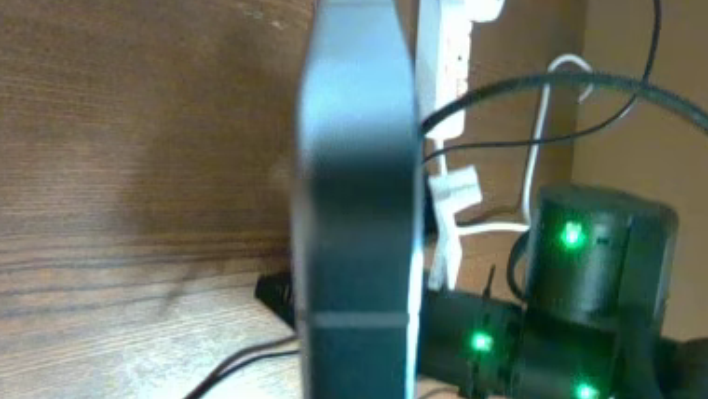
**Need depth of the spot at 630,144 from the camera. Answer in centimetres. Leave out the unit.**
89.2

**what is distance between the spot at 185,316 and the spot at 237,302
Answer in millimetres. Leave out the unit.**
42

